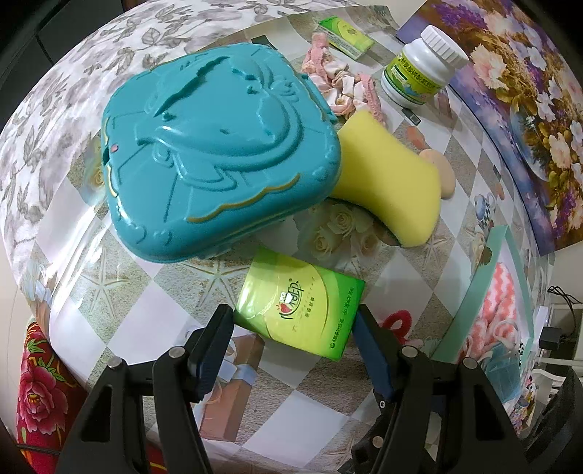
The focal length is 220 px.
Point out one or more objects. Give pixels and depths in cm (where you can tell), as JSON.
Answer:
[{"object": "floral painting", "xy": [524, 109]}, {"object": "yellow sponge", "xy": [392, 182], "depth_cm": 13.5}, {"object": "teal plastic case", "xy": [218, 146], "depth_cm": 5.3}, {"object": "white pill bottle", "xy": [422, 69]}, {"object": "green tissue pack", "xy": [301, 306], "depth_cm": 10.3}]

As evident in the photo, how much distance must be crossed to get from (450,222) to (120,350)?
307mm

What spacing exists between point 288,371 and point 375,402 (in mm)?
89

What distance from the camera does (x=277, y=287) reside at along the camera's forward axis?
4.12 inches

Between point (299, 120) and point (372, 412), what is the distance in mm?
210

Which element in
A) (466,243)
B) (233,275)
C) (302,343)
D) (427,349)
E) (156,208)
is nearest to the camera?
(156,208)

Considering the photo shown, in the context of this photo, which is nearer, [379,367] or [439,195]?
[379,367]

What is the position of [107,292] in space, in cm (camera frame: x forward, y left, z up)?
(11.4, 12.5, -2.9)

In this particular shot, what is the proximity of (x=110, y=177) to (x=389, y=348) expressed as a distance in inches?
4.29

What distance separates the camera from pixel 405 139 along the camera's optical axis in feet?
0.59

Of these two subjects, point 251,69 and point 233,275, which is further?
point 233,275

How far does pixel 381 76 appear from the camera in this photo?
18.5 centimetres

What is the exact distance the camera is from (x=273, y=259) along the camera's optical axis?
109 millimetres

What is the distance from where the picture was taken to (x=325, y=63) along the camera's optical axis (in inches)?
5.22

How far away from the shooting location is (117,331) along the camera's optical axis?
11.2cm

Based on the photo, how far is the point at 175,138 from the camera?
5.1cm

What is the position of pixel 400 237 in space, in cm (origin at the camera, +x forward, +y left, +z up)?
(15.0, -8.1, 1.0)

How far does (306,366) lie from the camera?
140 mm
